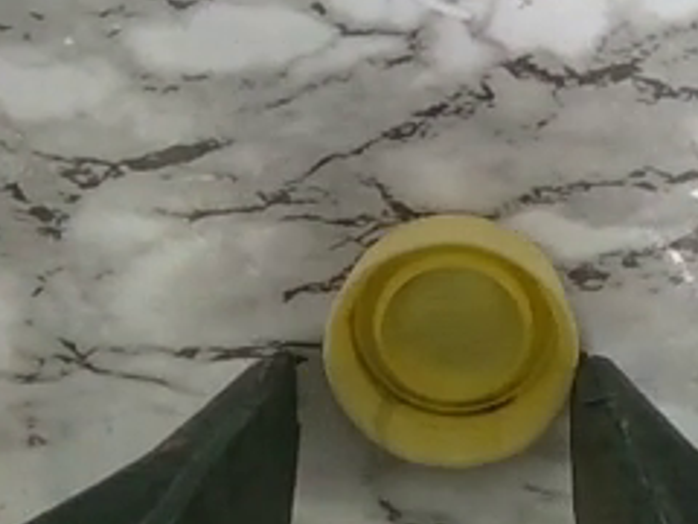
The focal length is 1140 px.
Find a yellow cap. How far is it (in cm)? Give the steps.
Pixel: (449, 344)
Edges: (397, 455), (509, 231)
Apparent size = sqrt((509 - 397)^2 + (455 - 231)^2) = 250 px
Real size: about 3.4 cm
Depth = focal length * real size / apparent size = 1140 * 3.4 / 250 = 15.5 cm
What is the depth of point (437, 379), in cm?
15.0
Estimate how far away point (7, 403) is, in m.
0.154
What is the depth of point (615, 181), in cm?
14.3
